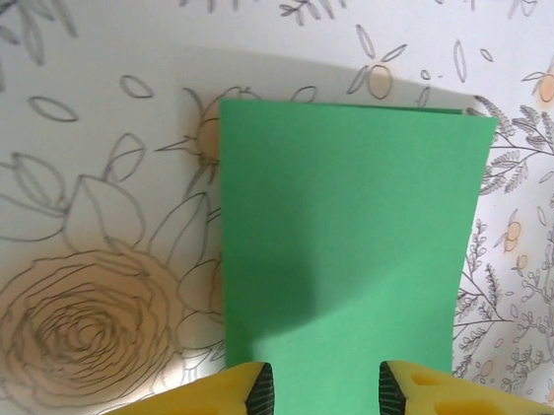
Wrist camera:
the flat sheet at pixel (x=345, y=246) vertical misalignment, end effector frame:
23 millimeters up
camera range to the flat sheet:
107 millimeters
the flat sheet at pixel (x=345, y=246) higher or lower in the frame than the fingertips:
higher
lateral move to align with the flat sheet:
5 millimeters right
